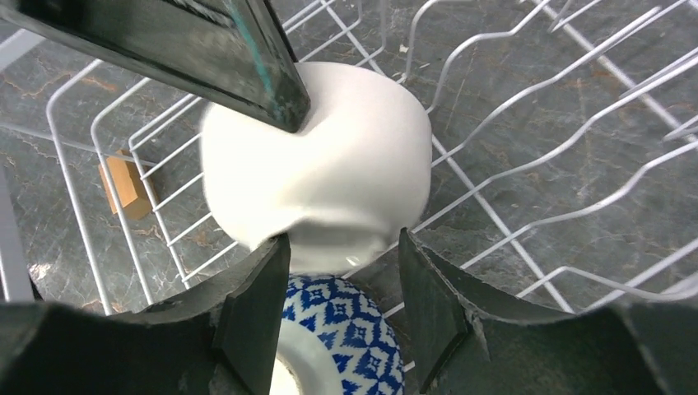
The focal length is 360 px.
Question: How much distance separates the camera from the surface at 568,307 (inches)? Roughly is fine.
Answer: About 8 inches from the camera.

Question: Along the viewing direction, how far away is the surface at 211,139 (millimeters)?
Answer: Depth: 139 millimeters.

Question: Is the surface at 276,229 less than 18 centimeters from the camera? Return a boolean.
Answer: true

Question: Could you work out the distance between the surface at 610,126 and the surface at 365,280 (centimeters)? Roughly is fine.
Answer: It's about 18 centimeters.

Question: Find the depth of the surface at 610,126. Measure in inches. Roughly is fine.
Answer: Close to 9 inches.

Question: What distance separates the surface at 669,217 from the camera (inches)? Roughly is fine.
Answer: It's 8 inches away.

